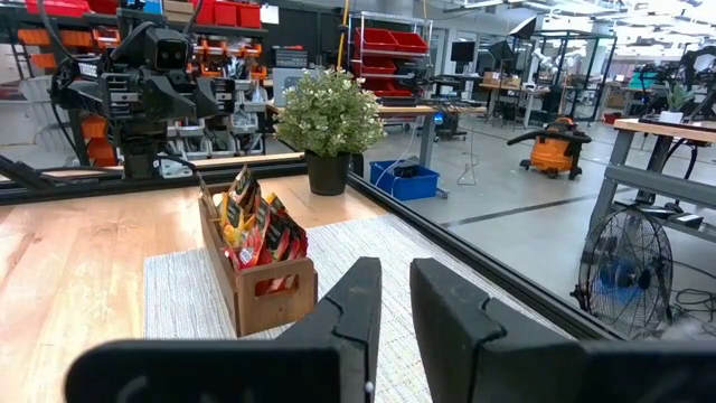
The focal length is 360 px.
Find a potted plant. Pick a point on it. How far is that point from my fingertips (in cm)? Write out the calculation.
Where the fingertips would meet: at (395, 266), depth: about 10.9 cm
Potted plant: at (329, 124), depth: about 57.4 cm
Forward = object depth - fingertip depth = 57.4 - 10.9 = 46.5 cm
Right of the fingertips: about -5.8 cm
Down from the fingertips: about -14.4 cm
Straight-line distance = sqrt(forward^2 + right^2 + down^2) = sqrt(46.5^2 + (-5.8)^2 + (-14.4)^2) = 49.0 cm
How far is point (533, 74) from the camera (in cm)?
504.2
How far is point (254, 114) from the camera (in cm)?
218.1
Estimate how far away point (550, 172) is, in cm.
394.8
